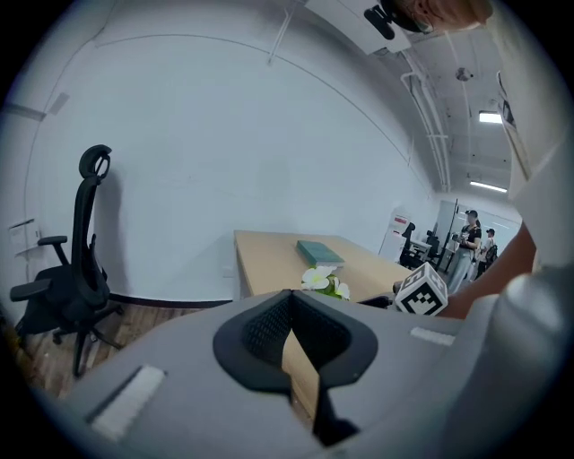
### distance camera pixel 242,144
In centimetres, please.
Looks like 74.6 cm.

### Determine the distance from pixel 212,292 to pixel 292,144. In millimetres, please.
Looks like 1279 mm.

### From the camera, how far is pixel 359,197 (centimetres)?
Pixel 359,197 sits about 133.7 cm away.

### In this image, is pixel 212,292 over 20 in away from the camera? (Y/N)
Y

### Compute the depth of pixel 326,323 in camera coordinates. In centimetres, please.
6.9 cm.

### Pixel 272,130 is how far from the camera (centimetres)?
Somewhere near 79.2 cm.

